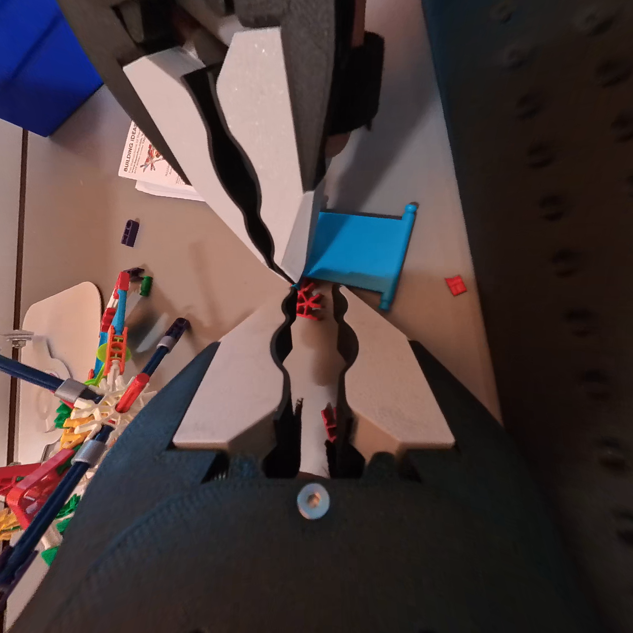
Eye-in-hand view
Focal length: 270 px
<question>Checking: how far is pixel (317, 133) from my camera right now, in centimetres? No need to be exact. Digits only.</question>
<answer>8</answer>
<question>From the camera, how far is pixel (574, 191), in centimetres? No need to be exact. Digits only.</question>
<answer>10</answer>
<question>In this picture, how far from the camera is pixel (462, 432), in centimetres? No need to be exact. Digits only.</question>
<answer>6</answer>
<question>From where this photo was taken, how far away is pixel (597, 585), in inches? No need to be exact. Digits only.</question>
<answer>3</answer>
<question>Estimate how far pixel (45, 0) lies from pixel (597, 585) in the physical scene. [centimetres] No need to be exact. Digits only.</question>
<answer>48</answer>
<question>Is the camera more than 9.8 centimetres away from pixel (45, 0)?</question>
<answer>Yes.</answer>
